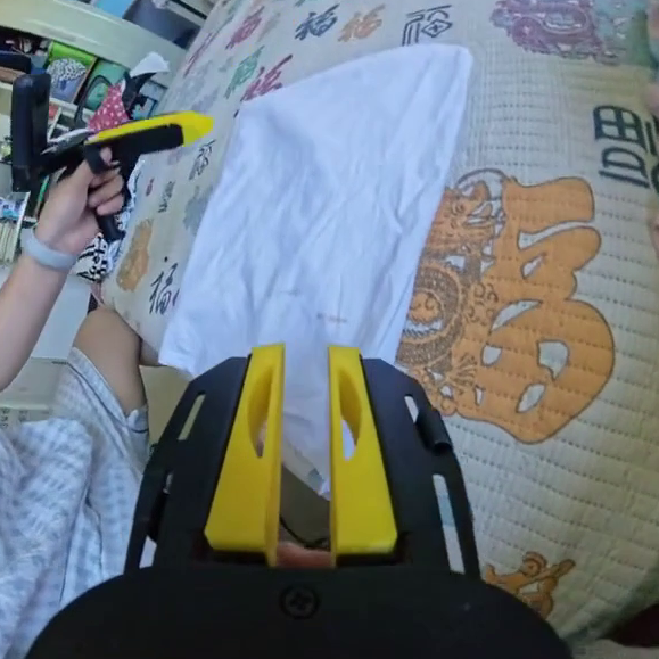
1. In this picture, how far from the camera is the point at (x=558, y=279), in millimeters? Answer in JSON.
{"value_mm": 151}
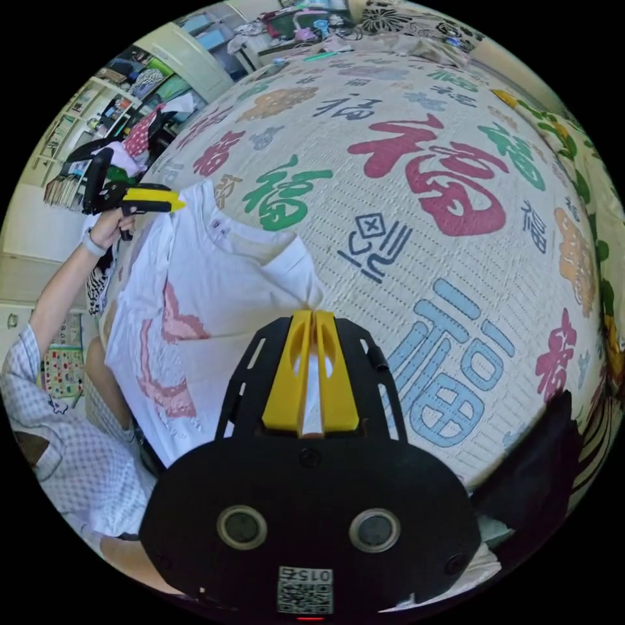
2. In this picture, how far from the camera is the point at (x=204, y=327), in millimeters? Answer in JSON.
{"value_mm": 208}
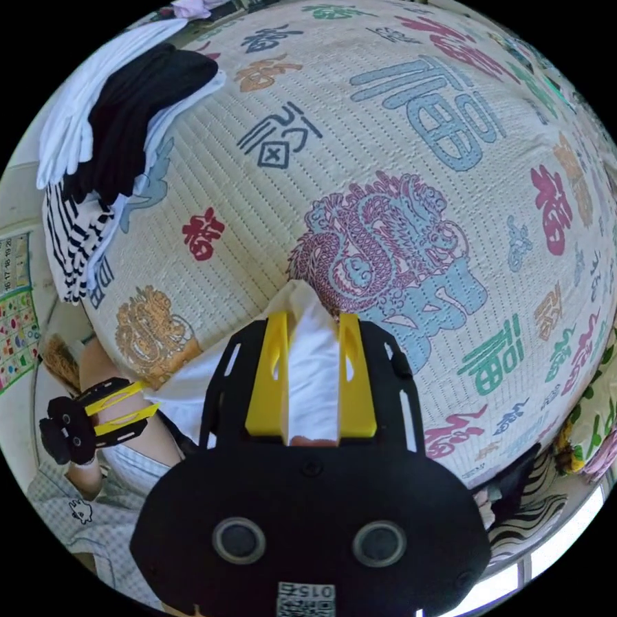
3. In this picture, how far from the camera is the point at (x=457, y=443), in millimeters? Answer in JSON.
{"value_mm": 186}
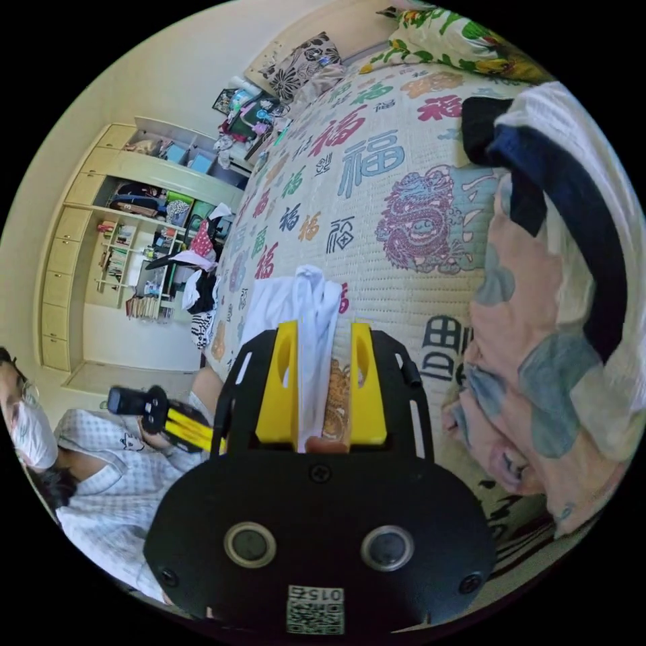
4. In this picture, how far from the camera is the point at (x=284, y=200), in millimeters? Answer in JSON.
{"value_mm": 440}
